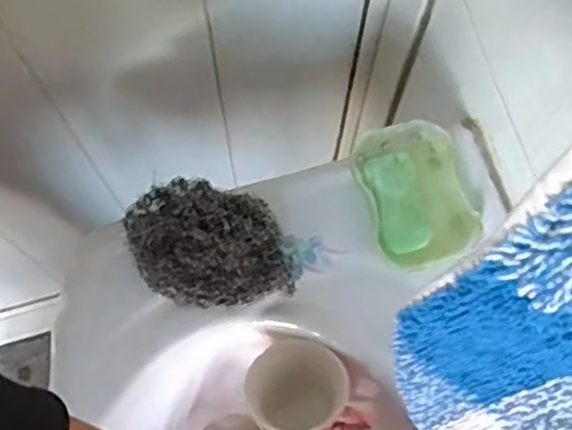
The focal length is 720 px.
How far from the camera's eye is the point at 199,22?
57.5 cm

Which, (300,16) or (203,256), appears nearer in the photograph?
(203,256)

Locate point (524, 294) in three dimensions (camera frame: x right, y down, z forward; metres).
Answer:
(0.045, 0.015, 0.135)

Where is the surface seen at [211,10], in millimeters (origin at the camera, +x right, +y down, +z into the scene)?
(-60, -165, 582)

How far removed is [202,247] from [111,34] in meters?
0.19

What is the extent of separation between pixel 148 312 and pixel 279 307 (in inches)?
3.63

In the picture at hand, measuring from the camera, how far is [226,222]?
0.49m

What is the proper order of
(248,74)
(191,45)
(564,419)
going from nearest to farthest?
(564,419), (191,45), (248,74)

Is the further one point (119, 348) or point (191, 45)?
point (191, 45)

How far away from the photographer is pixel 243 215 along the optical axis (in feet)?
1.63

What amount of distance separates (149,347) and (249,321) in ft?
0.24

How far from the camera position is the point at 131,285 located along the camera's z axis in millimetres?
514

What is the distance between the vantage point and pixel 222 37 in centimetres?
63.0

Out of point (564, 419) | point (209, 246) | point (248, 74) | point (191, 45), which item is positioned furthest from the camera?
point (248, 74)

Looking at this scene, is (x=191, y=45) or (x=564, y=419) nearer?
(x=564, y=419)

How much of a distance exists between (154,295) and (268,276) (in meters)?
0.08

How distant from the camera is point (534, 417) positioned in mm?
184

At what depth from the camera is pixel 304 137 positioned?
32.48 inches

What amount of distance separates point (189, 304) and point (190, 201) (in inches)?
2.85

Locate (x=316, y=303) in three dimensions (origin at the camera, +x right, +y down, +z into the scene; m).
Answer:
(0.022, 0.063, 0.515)

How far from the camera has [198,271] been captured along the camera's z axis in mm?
487

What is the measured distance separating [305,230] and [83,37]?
0.22 metres

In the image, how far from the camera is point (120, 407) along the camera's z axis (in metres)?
0.50
